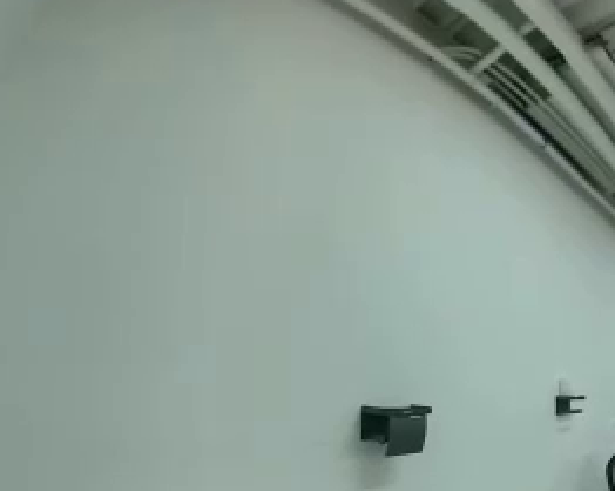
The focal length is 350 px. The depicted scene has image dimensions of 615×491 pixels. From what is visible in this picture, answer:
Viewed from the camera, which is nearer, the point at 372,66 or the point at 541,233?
the point at 372,66

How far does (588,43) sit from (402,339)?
1.68 metres

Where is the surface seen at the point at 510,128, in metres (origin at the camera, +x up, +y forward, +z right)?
(0.680, 1.705, 1.026)

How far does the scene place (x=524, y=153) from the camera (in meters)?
1.70

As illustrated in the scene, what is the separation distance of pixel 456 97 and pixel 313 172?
92.5 centimetres

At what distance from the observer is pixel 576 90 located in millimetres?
1448

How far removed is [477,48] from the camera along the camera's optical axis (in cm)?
146.5

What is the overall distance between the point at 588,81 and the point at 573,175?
0.73 metres

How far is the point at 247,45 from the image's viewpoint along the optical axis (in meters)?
1.09

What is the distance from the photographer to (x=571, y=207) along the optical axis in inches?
73.13

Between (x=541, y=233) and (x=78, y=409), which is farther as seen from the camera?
(x=541, y=233)

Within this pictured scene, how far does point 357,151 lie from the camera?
1150 mm

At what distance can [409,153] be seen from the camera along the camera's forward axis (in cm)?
125.9

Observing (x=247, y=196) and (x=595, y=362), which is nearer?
(x=247, y=196)

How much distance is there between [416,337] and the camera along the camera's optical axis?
1028 millimetres

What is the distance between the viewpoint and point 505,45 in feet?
4.17

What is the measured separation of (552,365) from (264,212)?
1452 mm

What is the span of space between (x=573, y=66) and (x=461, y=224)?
910 millimetres

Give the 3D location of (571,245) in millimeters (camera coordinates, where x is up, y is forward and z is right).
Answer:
(78, 1729, 1517)

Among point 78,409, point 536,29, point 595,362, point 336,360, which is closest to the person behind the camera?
point 78,409

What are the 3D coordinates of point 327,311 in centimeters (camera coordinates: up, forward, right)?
(-17.1, 93.1, 4.9)

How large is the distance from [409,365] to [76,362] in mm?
852

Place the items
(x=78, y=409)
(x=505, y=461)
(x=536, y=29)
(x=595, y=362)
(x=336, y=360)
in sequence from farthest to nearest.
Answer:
(x=595, y=362) > (x=536, y=29) > (x=505, y=461) > (x=336, y=360) > (x=78, y=409)
